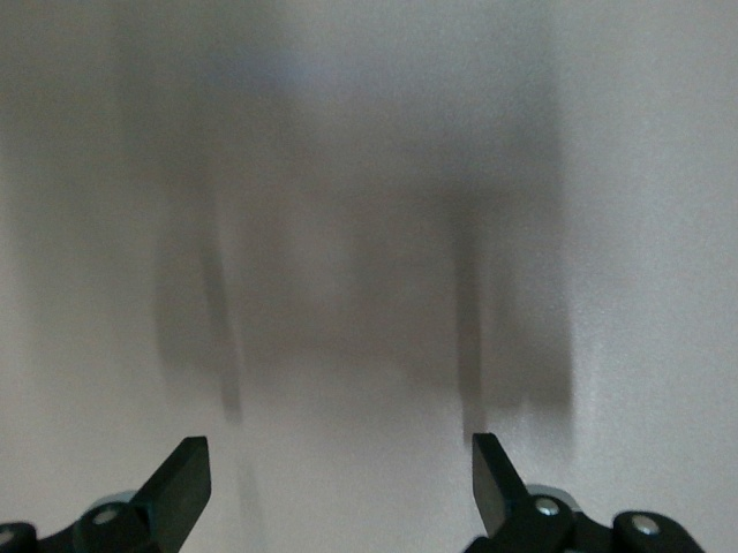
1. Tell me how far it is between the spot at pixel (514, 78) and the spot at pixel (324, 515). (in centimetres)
about 17.2 centimetres
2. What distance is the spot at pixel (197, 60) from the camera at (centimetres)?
about 16.0 centimetres
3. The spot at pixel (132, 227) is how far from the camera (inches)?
about 6.9 inches
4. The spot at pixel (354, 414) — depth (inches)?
about 6.5 inches
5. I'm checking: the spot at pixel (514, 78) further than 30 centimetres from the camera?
no
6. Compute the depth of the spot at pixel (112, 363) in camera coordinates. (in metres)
about 0.183 metres
